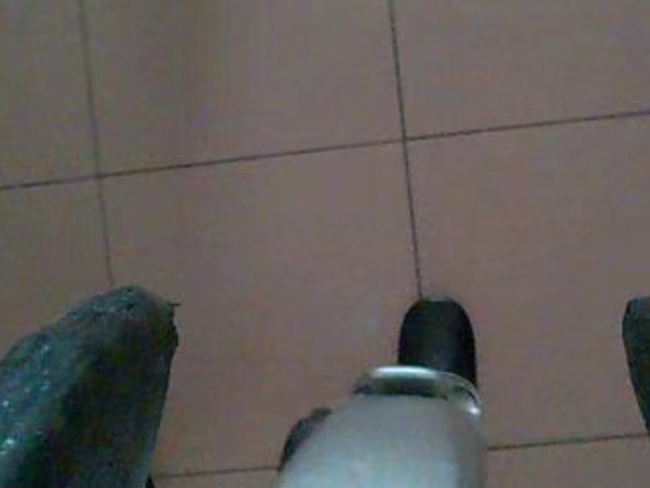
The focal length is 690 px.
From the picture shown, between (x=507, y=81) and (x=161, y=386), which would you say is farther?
(x=507, y=81)

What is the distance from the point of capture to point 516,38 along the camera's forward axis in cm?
63.3

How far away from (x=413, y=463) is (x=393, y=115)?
498 millimetres

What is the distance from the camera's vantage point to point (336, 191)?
0.653 metres

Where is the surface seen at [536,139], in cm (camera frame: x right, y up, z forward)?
(19.4, 9.6, 62.8)

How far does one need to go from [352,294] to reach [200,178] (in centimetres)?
18.1

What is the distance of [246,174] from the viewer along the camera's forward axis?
66.5 centimetres

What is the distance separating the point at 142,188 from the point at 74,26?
174mm

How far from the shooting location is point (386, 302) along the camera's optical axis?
64.5 cm

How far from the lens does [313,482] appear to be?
0.176m

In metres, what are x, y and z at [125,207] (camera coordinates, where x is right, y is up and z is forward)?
(-0.190, 0.034, 0.681)

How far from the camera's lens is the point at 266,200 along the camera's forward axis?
66.1 cm

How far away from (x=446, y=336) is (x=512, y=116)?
0.211 m

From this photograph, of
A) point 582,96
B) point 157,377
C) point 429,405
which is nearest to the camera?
point 157,377

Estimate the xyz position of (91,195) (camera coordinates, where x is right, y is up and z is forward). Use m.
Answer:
(-0.225, 0.046, 0.693)

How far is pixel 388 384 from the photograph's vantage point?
326 millimetres

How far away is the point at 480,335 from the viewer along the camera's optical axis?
63.1cm

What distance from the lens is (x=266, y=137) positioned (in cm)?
66.5

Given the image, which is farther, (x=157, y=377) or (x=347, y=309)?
(x=347, y=309)

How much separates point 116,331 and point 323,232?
0.573m

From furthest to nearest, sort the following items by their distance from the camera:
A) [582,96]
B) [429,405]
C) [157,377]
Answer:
[582,96] → [429,405] → [157,377]

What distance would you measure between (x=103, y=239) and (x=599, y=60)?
493 mm
